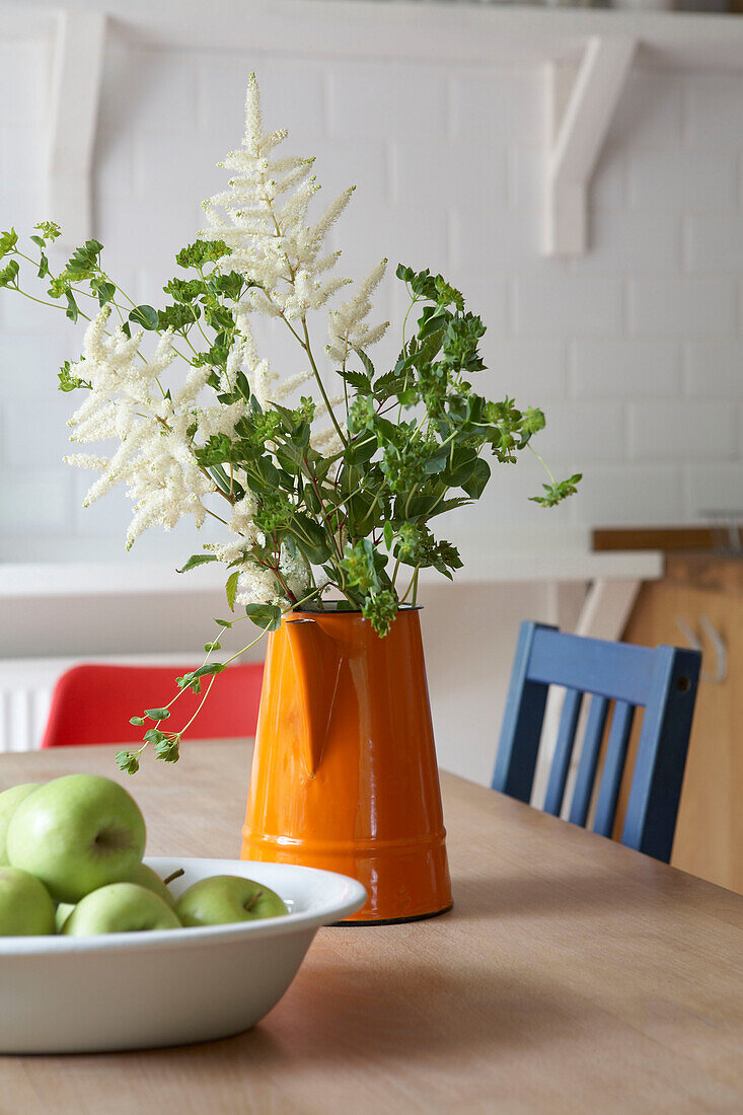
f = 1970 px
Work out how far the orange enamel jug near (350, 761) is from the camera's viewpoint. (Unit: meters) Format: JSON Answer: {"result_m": 1.41}
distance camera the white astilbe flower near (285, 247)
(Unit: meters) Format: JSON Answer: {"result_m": 1.38}
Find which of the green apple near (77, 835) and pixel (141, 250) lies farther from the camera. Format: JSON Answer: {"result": "pixel (141, 250)"}
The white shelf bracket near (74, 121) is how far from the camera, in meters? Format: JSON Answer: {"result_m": 2.92}
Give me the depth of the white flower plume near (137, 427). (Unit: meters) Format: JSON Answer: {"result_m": 1.32}
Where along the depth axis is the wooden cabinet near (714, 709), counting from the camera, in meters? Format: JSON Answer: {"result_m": 2.94}
